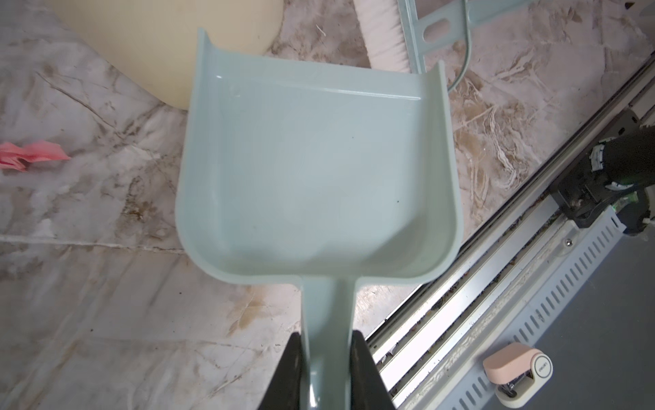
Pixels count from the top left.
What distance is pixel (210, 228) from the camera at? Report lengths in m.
0.106 m

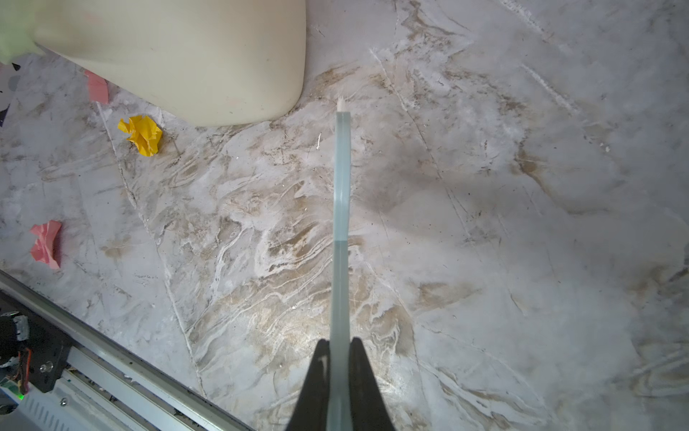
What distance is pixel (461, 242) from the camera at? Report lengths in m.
0.236 m

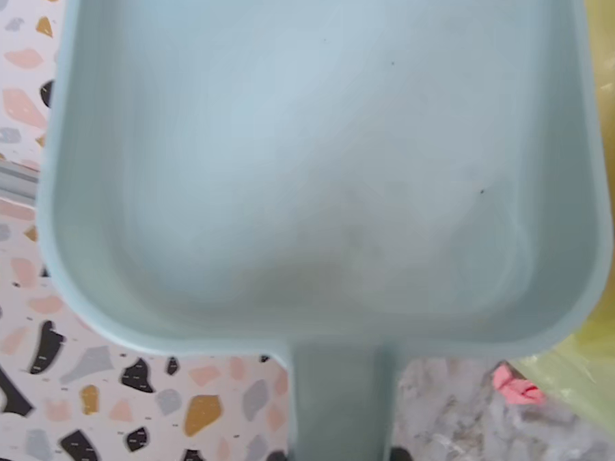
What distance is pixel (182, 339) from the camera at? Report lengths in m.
0.090 m

